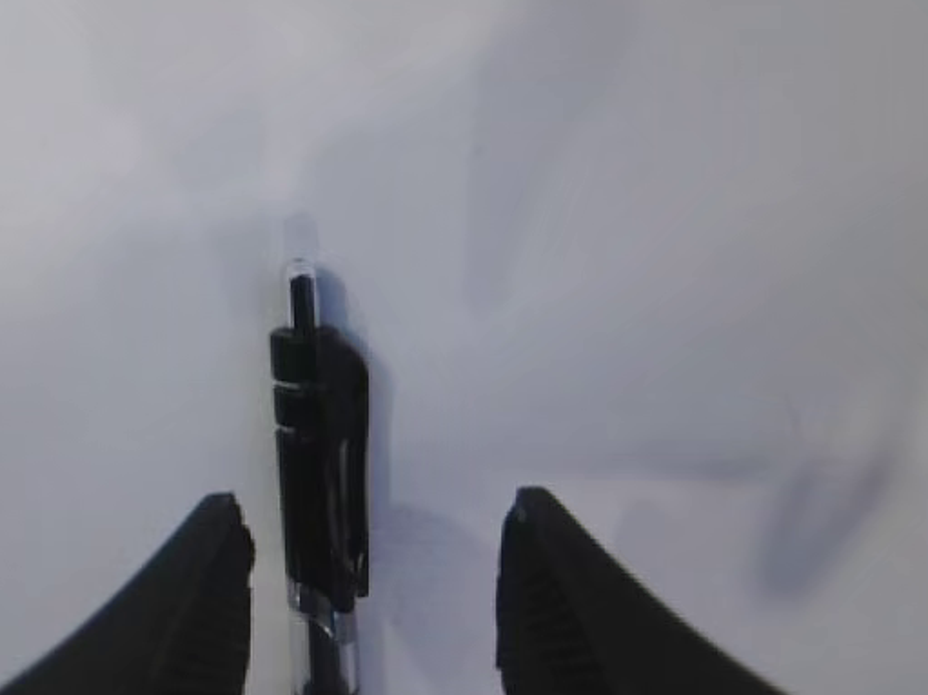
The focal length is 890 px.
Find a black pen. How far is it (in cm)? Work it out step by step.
Pixel: (320, 372)
Opposite edges: (284, 533), (366, 528)
Size in the image = √((366 − 284)² + (533 − 528)²) = 82 px
True size ≈ 1.4 cm
Distance = focal length × true size ÷ size in the image = 890 × 1.4 ÷ 82 = 15.2 cm
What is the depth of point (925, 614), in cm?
16.4
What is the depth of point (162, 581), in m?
0.09
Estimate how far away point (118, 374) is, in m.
0.15
